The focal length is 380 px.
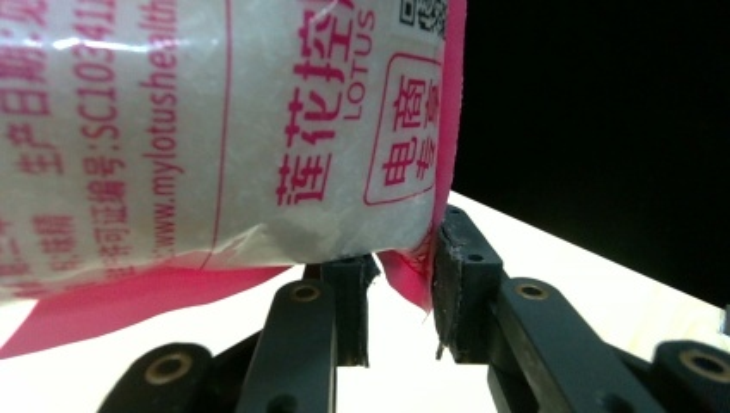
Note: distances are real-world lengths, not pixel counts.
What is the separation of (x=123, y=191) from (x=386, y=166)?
4.4cm

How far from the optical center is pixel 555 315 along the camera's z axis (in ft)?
0.210

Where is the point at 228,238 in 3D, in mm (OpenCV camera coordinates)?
(-24, 6, 66)

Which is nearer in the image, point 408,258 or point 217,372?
point 217,372

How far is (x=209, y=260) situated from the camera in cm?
6.9

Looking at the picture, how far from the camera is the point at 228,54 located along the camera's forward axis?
50 millimetres

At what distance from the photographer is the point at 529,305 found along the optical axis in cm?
6.7

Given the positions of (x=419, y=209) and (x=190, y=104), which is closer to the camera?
(x=190, y=104)

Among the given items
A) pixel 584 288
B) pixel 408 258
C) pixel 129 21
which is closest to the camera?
pixel 129 21

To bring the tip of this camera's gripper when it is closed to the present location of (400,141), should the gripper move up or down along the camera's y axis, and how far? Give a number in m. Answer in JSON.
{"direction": "up", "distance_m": 0.020}

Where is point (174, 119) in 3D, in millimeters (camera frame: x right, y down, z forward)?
(-26, -12, 51)

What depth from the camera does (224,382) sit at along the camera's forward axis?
0.197 feet

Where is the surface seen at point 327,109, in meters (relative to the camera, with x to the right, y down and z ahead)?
(-0.006, -0.016, 0.060)

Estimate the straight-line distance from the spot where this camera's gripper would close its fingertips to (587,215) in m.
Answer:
0.277

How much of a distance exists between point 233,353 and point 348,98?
0.155 feet

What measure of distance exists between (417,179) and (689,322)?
29.7 centimetres

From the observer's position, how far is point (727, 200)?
26.4 centimetres

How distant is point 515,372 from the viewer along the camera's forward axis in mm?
69

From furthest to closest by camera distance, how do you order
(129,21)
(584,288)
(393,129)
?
(584,288) → (393,129) → (129,21)

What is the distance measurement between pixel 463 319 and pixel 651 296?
0.287 meters

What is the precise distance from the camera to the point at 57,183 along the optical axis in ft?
0.169

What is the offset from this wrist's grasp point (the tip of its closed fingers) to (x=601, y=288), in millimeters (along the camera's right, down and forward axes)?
(170, 55, 169)

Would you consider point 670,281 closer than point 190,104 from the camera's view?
No

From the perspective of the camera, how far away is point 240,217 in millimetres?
64

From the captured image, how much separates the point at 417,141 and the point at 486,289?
0.033 meters

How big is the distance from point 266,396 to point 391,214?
42 millimetres

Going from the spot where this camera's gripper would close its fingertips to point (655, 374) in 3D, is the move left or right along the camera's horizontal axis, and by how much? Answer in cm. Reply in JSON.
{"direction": "right", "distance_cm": 3.5}
